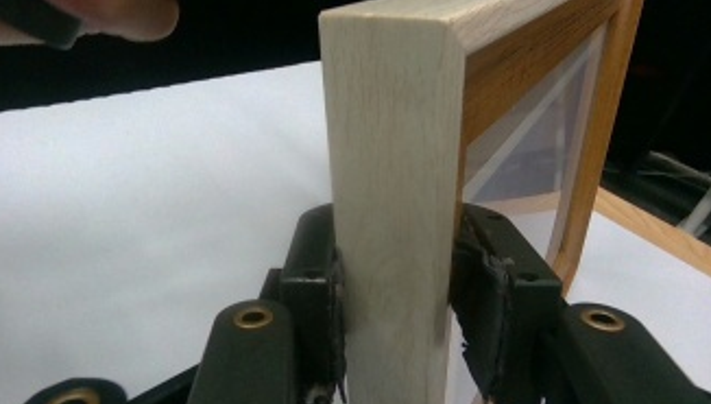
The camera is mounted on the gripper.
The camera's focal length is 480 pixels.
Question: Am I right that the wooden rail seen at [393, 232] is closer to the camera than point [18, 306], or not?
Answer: Yes

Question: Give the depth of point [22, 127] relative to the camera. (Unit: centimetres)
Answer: Roughly 38.6 cm from the viewpoint.

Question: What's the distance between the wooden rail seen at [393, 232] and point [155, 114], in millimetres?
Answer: Best guess: 408 mm.

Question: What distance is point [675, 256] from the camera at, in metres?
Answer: I'd say 0.367 m.

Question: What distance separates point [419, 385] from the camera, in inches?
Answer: Maybe 3.6 in.

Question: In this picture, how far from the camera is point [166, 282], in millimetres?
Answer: Approximately 277 mm.

